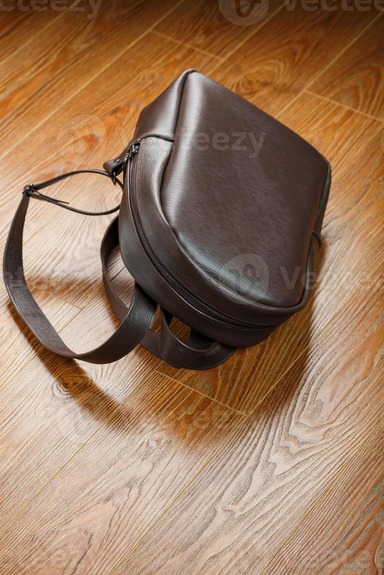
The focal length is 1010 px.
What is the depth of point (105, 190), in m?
1.474
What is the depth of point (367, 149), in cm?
156.2
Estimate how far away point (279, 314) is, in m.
1.235
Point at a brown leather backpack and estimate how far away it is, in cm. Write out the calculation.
Position in the image: (201, 227)
Edge pixels: (86, 358), (288, 128)
Span in the image = √((288 - 86)² + (358 - 128)²) = 306 px
True span ≈ 38.0 cm
Depth = focal length × true span / span in the image = 1010 × 38.0 / 306 = 125.4 cm
